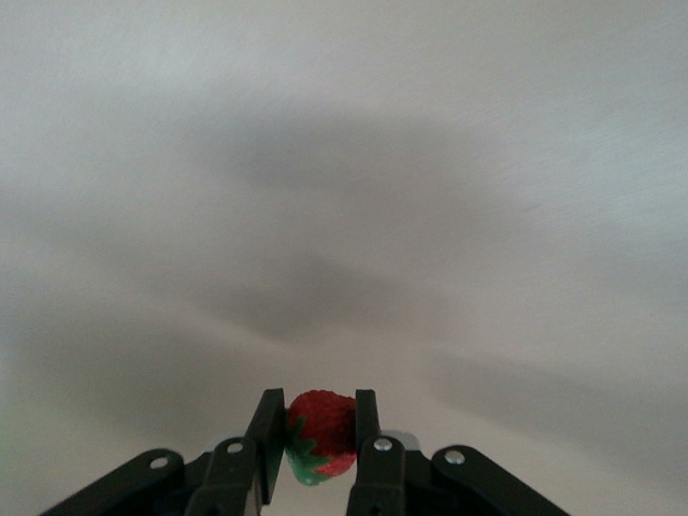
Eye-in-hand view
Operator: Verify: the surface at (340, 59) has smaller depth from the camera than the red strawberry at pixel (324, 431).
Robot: No
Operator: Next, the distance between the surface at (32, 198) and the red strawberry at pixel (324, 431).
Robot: 0.288 meters
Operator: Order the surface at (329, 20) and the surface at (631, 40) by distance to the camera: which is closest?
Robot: The surface at (631, 40)
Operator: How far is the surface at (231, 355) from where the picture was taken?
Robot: 0.280 meters
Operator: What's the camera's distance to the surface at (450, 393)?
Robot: 0.241 meters
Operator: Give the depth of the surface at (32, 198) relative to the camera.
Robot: 0.299 meters
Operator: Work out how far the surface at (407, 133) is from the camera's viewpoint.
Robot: 0.215 meters
